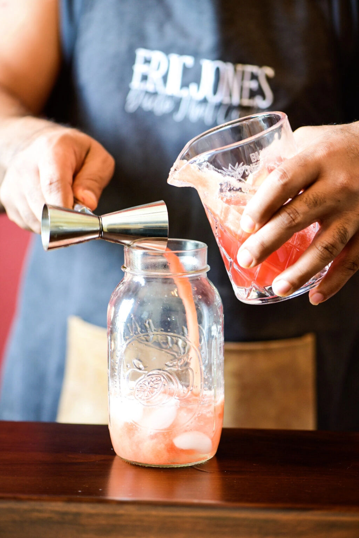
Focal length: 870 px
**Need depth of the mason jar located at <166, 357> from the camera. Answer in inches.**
26.7 in

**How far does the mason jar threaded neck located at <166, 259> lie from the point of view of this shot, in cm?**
66.4 cm

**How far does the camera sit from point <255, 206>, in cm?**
62.6 cm

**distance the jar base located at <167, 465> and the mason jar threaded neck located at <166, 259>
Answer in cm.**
15.7 cm

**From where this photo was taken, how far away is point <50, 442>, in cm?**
69.8 cm

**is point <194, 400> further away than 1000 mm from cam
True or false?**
false

